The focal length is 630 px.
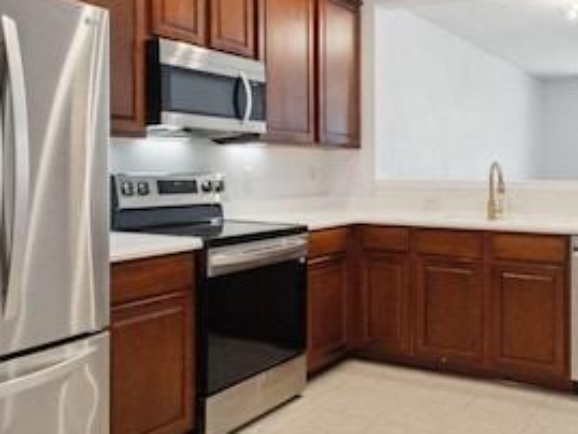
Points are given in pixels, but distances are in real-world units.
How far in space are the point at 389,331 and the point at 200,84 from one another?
6.02ft

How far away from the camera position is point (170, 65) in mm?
2943

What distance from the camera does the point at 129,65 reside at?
2.85 metres

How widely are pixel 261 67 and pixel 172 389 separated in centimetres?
174

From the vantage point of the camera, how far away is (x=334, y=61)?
415 cm

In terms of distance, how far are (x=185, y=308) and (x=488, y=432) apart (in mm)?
1471

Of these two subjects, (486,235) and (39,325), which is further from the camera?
(486,235)

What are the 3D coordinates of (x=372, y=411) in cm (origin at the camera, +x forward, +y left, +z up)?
(316, -43, -96)

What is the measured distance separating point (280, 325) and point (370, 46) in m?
2.22

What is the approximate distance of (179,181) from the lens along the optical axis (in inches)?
129

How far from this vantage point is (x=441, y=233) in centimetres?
358

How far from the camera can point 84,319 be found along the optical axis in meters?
2.08

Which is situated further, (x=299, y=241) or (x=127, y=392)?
(x=299, y=241)

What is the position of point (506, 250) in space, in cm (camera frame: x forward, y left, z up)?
(336, -121, -18)

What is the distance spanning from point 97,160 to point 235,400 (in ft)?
4.38

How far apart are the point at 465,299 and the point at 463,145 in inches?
129

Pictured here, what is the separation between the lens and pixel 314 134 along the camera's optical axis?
4.02 metres

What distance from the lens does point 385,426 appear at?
2.98m

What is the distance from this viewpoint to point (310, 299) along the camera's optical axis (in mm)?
3514

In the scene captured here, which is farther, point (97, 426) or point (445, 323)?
point (445, 323)

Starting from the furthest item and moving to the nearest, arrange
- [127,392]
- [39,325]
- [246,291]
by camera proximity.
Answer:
[246,291] → [127,392] → [39,325]

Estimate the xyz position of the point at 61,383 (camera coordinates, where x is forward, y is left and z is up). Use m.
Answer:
(2.00, 0.65, -0.48)

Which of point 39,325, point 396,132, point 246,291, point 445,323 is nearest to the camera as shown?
point 39,325
